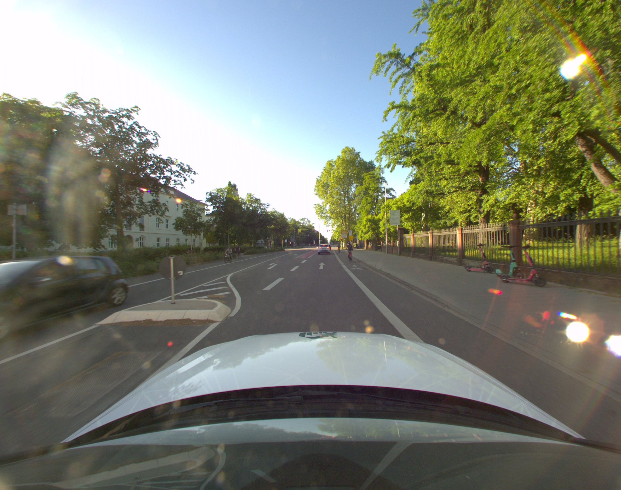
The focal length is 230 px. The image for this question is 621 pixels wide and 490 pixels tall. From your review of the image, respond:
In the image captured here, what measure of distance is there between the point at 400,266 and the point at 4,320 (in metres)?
14.5

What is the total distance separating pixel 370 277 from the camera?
10.9 metres

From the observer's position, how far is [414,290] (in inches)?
305

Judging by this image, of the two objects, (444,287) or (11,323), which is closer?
(11,323)

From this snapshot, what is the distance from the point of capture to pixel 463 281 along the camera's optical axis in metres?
8.24

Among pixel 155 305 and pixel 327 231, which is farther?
pixel 327 231

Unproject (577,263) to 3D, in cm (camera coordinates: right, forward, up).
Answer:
(780, 690, -59)

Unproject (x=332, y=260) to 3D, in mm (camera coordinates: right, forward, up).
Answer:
(1699, 22406, -1567)

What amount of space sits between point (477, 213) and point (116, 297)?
62.9ft

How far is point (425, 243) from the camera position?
17.1m

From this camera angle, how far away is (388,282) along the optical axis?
9.38 m

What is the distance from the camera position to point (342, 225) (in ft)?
233

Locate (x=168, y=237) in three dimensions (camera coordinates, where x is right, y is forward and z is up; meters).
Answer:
(-31.42, 49.97, 1.21)

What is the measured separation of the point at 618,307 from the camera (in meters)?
4.65

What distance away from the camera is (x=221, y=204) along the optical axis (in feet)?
93.6

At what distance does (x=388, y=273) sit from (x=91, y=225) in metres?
22.7

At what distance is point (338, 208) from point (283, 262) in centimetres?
4385

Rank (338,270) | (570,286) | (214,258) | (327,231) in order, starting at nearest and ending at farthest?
1. (570,286)
2. (338,270)
3. (214,258)
4. (327,231)

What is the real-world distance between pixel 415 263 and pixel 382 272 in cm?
404

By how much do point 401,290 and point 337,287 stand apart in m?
2.13

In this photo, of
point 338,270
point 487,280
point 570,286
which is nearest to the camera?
point 570,286

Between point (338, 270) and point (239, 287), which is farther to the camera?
point (338, 270)

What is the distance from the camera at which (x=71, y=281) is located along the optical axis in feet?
16.8
